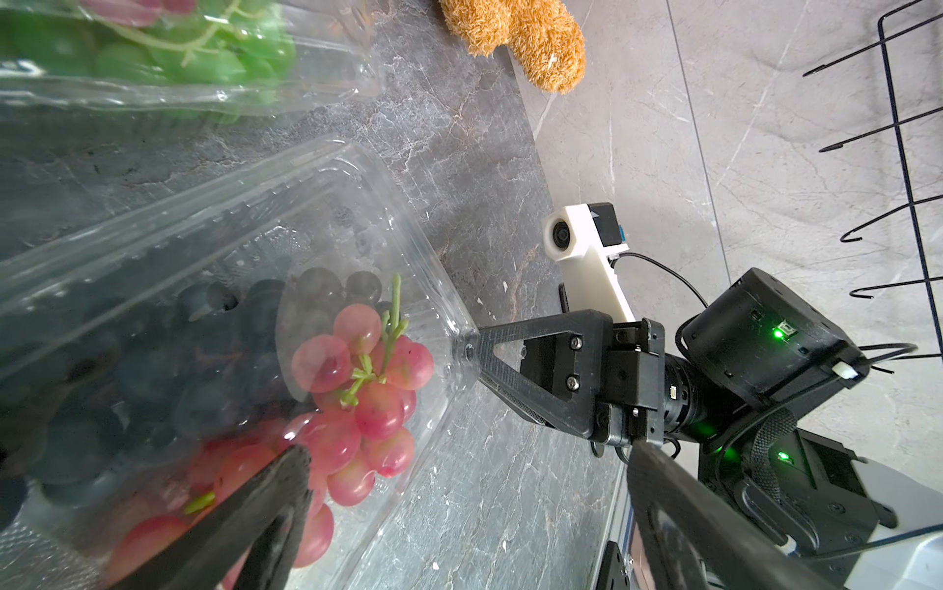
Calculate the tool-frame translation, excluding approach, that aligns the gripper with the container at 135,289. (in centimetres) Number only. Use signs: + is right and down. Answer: [-12.8, -2.9]
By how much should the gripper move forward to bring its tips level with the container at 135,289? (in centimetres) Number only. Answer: 4.9
